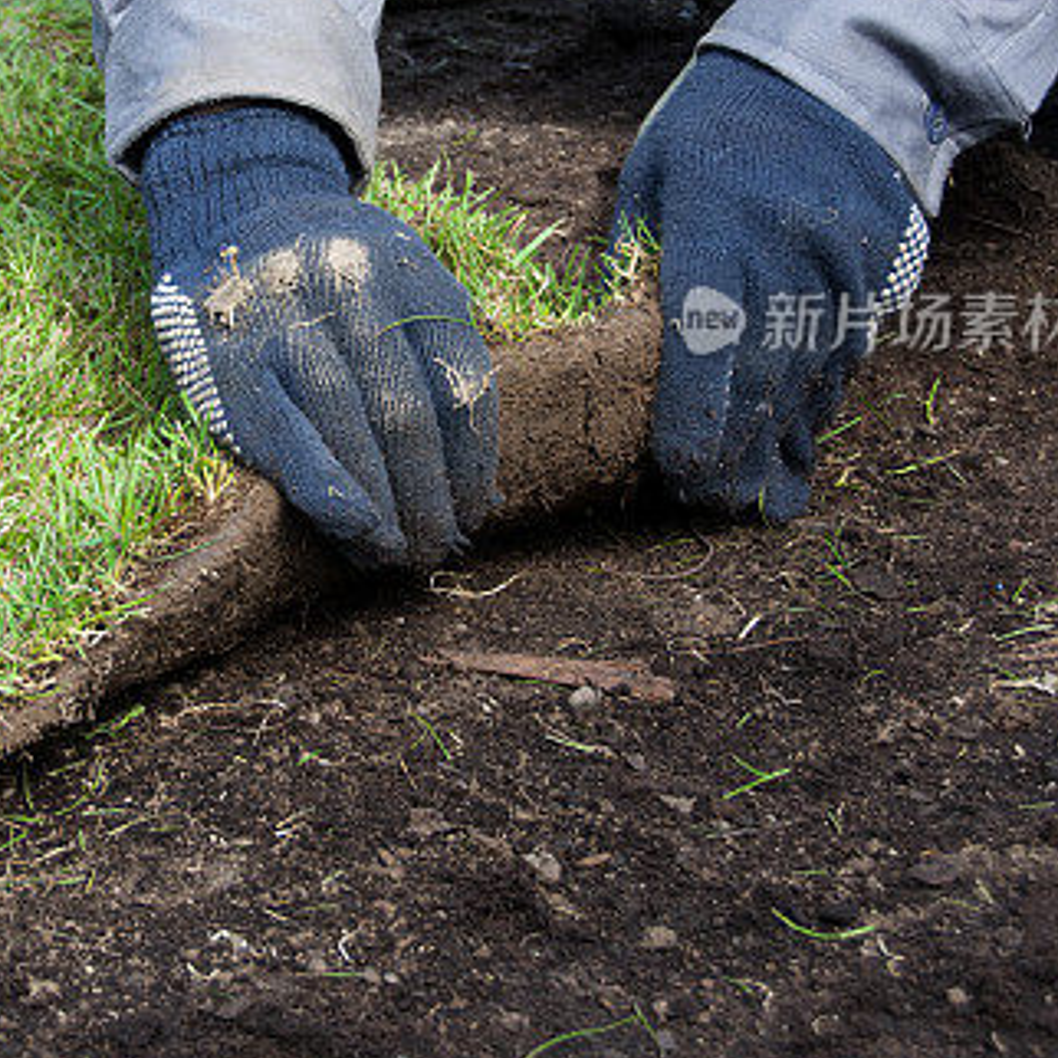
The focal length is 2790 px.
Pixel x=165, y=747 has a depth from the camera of 929 millimeters.
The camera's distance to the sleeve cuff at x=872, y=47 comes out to 1027 millimeters.
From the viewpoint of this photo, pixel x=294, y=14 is 1046 millimeters away.
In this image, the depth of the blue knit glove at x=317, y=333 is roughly 948 millimeters.
